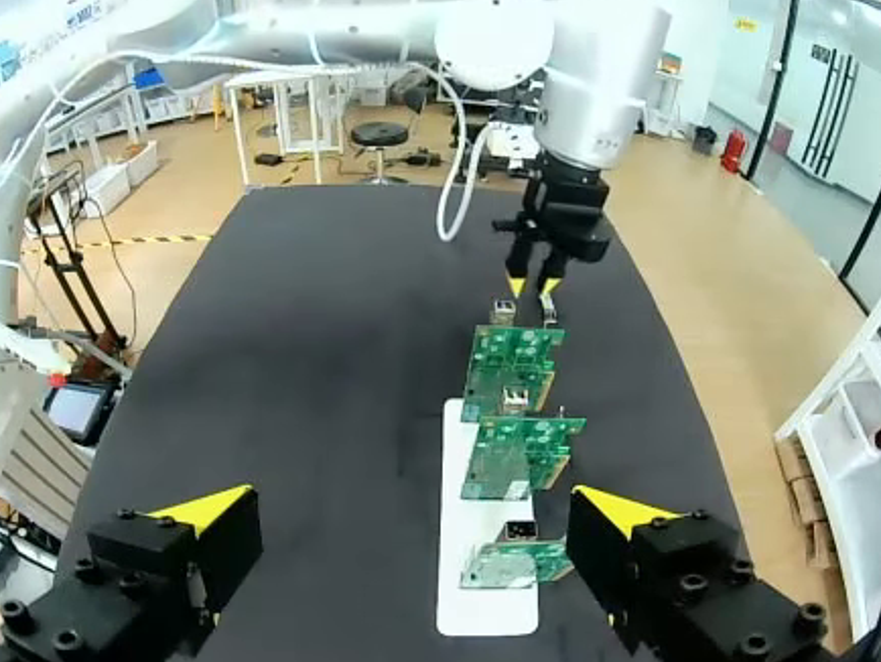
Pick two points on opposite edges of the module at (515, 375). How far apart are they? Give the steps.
Actual size ≈ 6.8 cm
Opposite edges: (467, 372), (552, 378)
Size in pixels = √((552 − 467)² + (378 − 372)²) = 85 px
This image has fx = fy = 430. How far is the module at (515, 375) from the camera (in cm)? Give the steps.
Distance from the camera = focal length × actual size / size in pixels = 430 × 6.8 / 85 = 34.4 cm
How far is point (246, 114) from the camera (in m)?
3.475
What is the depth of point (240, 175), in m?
2.497
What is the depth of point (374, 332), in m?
0.493
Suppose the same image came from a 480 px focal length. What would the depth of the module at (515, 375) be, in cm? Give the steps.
Distance from the camera = focal length × actual size / size in pixels = 480 × 6.8 / 85 = 38.4 cm
